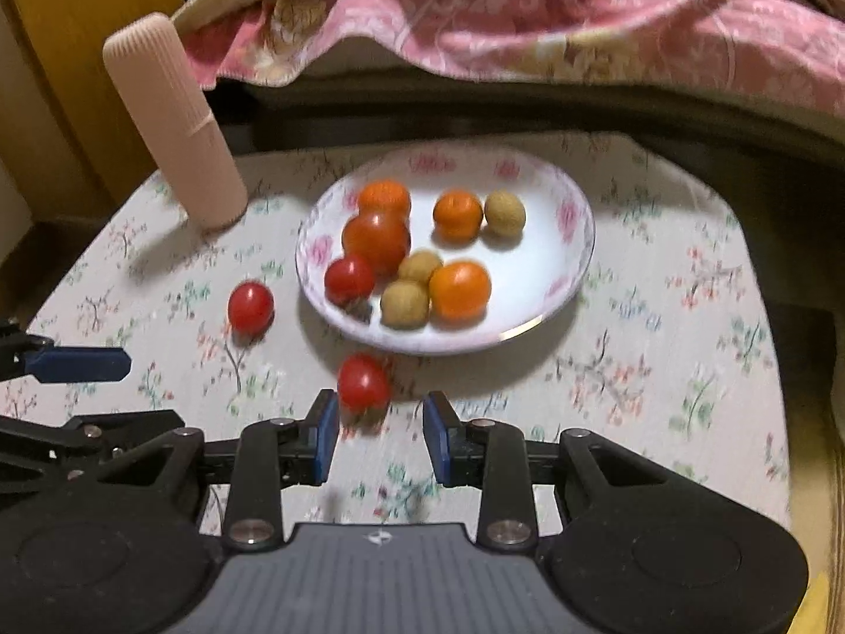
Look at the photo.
**Looking at the tall ribbed pink cylinder and the red tomato at (x=252, y=301), which would measure shorter in length if you took a ruler to it?
[A] the tall ribbed pink cylinder [B] the red tomato**
B

**To get the orange fruit at (x=461, y=285) over to the red tomato at (x=252, y=301), would it have to go right or left in the image?
[A] right [B] left**
B

**Would a 0.01 m gap between the fingers be too small for the orange fruit at (x=461, y=285)?
[A] No [B] Yes**
B

**In the image, should the tall ribbed pink cylinder move up or down to reach the orange fruit at (x=461, y=285)?
[A] down [B] up**
A

**How far should the tall ribbed pink cylinder at (x=144, y=57) move left/right, up/down and forward/back, in the camera's frame, to reach where the small tan fruit at (x=503, y=208) is?
[A] right: 0.236 m, up: 0.107 m and forward: 0.029 m [B] right: 0.236 m, down: 0.107 m and forward: 0.029 m [C] left: 0.236 m, down: 0.107 m and forward: 0.029 m [D] left: 0.236 m, up: 0.107 m and forward: 0.029 m**
B

**For reaching the tall ribbed pink cylinder, does the red tomato at (x=252, y=301) go up or down in the picture?
[A] down [B] up**
B

